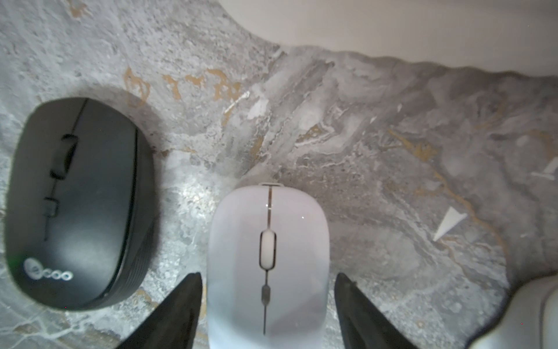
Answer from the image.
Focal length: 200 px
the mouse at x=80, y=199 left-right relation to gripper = Left.
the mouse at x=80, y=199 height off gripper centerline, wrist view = 4.3 cm up.
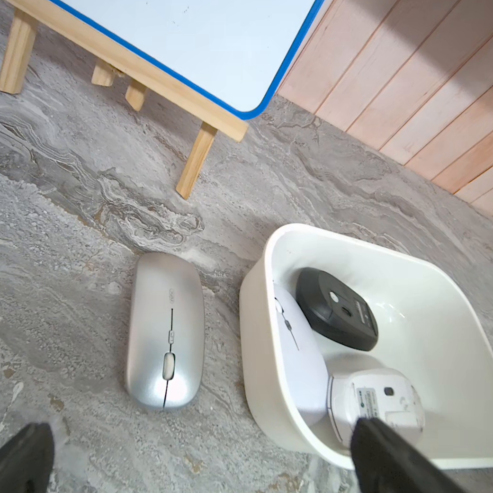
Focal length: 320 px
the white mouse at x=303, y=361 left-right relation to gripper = Right.
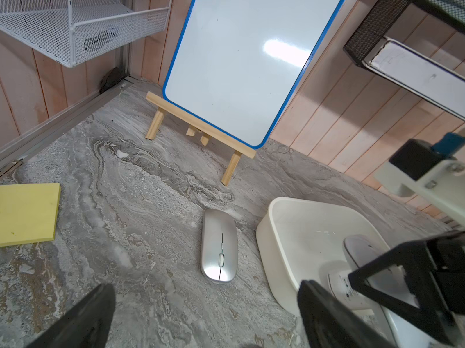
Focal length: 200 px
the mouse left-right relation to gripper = Right.
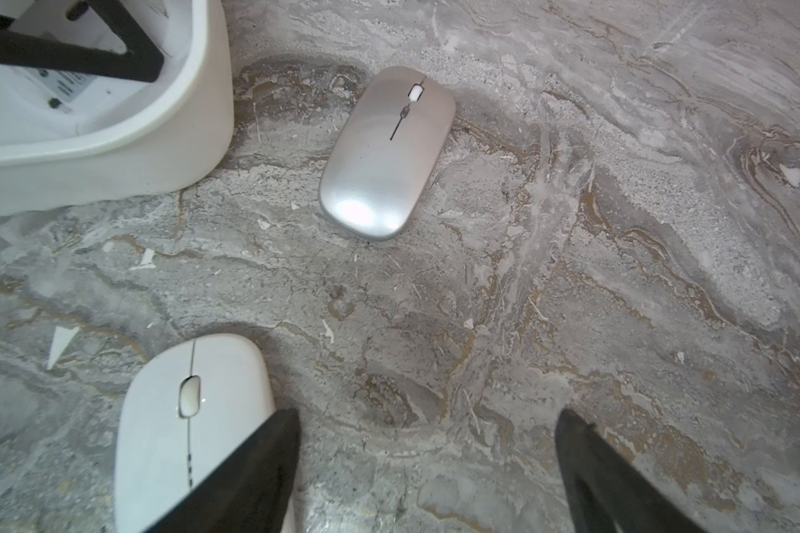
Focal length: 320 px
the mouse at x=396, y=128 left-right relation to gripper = Left.
